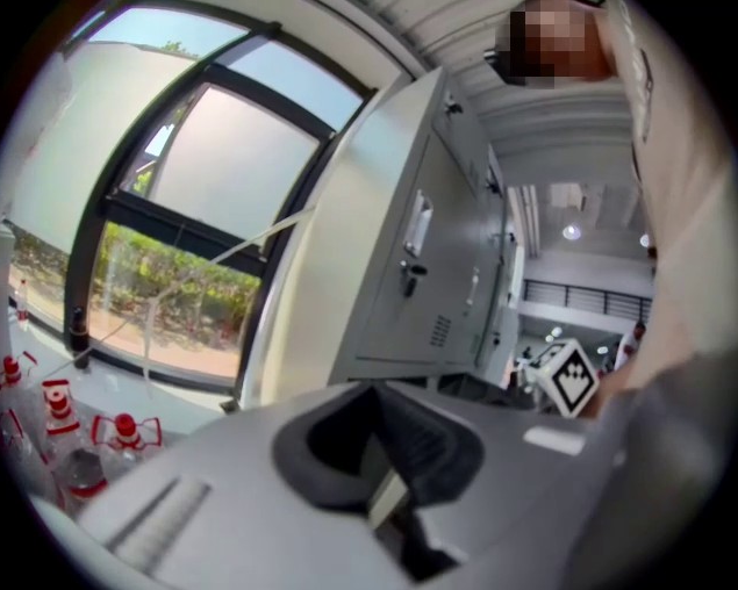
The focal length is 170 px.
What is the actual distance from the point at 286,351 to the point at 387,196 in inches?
13.46

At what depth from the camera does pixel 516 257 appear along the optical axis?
4769mm

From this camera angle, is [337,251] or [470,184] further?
[470,184]

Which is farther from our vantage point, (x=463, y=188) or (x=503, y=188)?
(x=503, y=188)

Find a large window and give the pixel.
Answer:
[195,220]

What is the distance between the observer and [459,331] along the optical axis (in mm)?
430

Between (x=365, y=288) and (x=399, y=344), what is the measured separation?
11.7 centimetres

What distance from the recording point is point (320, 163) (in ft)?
2.538

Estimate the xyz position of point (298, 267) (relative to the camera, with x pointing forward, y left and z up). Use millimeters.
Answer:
(449, 191, 74)

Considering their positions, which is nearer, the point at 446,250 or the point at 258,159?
the point at 446,250

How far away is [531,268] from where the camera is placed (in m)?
4.873

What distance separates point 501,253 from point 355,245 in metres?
0.703

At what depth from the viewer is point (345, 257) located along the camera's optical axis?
26.0 centimetres

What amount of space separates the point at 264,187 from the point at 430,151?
794 mm

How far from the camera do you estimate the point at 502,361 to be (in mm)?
813

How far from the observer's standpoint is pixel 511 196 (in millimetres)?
3385

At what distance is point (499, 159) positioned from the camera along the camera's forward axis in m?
1.295

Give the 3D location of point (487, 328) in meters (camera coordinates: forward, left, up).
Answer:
(0.597, -0.459, -0.129)

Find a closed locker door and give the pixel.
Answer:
[421,266]
